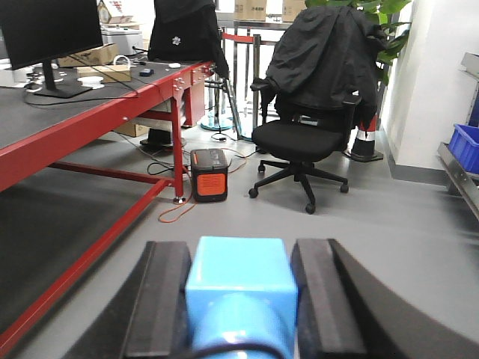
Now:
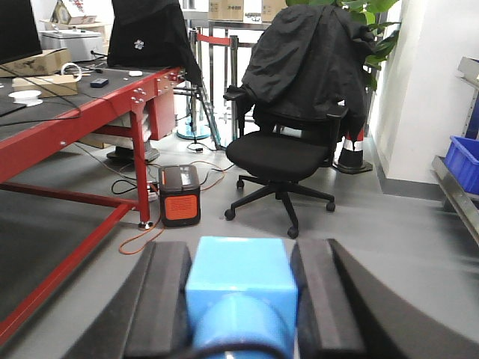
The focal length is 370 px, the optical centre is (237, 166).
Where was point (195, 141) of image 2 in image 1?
[219, 132]
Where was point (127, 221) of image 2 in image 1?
[163, 197]
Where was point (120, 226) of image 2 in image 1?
[157, 200]
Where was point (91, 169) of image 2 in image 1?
[128, 153]
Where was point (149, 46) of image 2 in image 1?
[185, 42]
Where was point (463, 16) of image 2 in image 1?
[466, 16]
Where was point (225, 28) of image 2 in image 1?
[248, 27]
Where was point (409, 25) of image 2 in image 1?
[418, 24]
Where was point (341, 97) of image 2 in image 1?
[355, 88]
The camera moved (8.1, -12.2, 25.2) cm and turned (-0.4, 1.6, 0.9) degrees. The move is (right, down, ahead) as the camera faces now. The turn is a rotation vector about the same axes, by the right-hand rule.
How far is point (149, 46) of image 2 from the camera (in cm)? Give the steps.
Match in image 1: (185, 42)
Lens distortion: small
Without the rotation = (185, 42) rotated by (0.4, -1.6, -0.9) degrees = (172, 39)
Shift in x = 172 - 149 = 23 px
Pixels from centre = 172 - 237 = -65 px
Depth = (focal length · move right - pixels from centre · move ahead) / shift = (370 · 8.1 - (-65) · 25.2) / 23 = (2997 - (-1638)) / 23 = 4635 / 23 = 201.5 cm
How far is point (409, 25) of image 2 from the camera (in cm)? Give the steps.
Match in image 1: (418, 24)
Lens distortion: small
Without the rotation = (418, 24) rotated by (0.4, -1.6, -0.9) degrees = (404, 20)
Shift in x = 404 - 409 = -5 px, too small to triangulate
Depth by eye ≈ 224.0 cm
